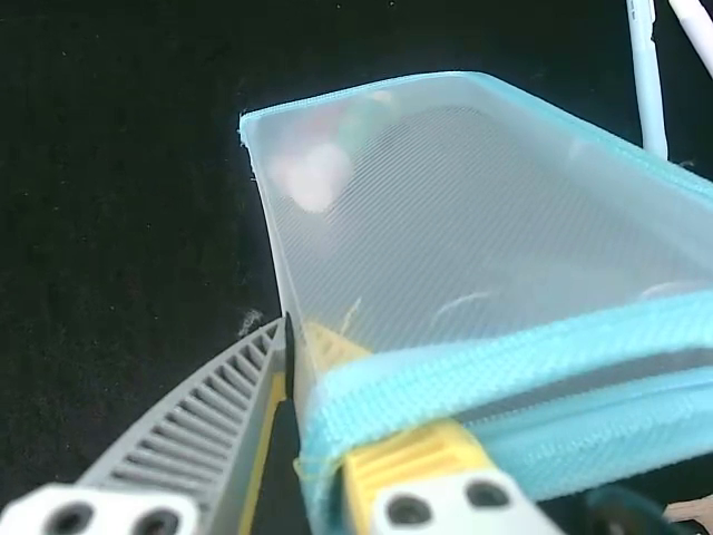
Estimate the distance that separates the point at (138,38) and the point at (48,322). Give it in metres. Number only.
0.15

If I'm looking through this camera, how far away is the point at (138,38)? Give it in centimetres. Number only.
27

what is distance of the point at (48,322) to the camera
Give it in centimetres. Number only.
26

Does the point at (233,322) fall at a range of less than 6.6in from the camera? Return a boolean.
false

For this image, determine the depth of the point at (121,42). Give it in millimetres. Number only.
266

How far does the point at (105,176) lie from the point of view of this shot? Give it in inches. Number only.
10

